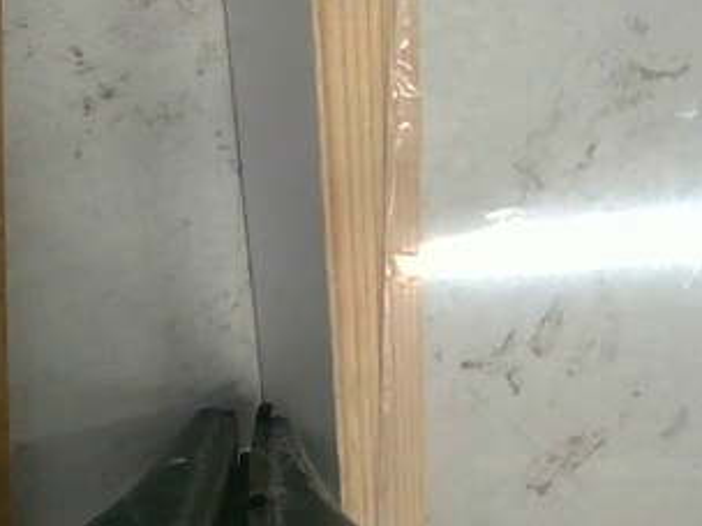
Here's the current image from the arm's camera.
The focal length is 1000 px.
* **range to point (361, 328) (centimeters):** 14.5
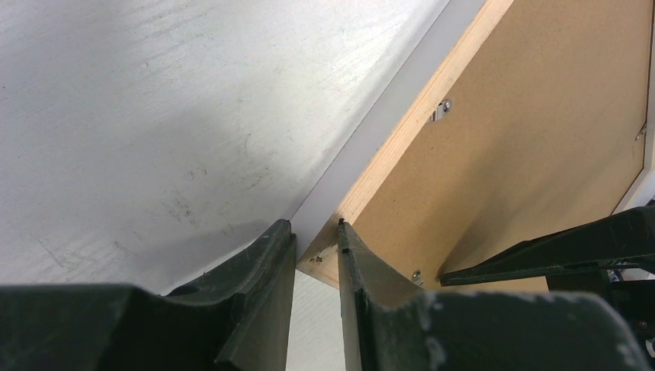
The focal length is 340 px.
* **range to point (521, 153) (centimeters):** 24.0
